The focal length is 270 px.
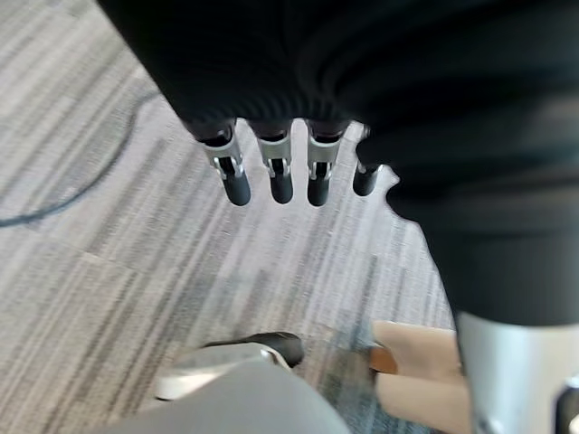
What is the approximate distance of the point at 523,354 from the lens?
7.4cm

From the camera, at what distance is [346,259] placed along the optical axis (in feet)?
1.884

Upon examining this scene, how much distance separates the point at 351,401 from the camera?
19.39 inches

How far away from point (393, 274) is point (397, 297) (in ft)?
0.152

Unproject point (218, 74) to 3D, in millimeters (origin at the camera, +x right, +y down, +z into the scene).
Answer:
(-20, -39, 71)

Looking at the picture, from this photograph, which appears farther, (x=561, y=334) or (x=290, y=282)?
(x=290, y=282)

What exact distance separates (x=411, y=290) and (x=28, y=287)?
2.279 ft

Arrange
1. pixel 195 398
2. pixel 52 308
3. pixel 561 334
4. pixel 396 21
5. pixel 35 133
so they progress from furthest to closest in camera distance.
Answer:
pixel 35 133
pixel 52 308
pixel 195 398
pixel 561 334
pixel 396 21

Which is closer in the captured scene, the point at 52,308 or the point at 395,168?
the point at 395,168

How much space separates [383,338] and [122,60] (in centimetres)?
80.0

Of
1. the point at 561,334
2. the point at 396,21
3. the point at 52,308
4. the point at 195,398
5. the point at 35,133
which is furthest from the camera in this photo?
the point at 35,133

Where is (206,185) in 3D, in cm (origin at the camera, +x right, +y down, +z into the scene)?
(-18.7, -8.3, 56.9)

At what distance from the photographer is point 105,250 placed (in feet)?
1.612

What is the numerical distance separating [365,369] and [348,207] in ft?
1.070

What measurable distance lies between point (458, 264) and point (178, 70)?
0.284ft

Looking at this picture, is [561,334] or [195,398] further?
[195,398]

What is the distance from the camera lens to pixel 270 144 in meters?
0.142

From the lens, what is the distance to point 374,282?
56.7cm

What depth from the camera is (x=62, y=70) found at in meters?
0.577

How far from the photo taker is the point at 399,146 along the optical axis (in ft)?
0.202

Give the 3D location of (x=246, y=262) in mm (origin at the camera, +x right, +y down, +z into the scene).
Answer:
(-98, 73, 534)

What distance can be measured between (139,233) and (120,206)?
0.215 ft

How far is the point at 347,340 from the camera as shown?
523 millimetres
